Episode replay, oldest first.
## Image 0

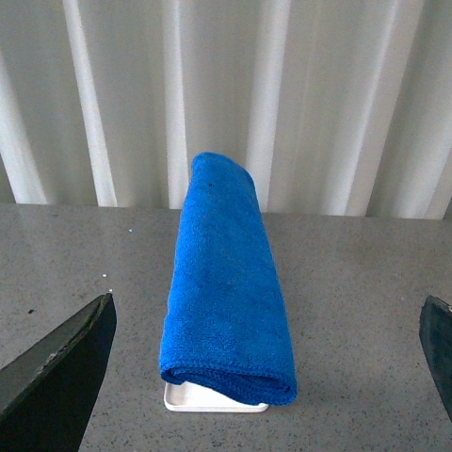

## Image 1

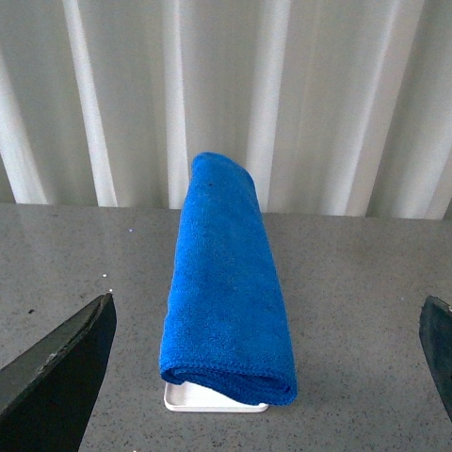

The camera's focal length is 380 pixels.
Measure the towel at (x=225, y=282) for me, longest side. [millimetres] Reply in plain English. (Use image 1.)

The longest side of the towel at (x=225, y=282) is approximately 307 millimetres.

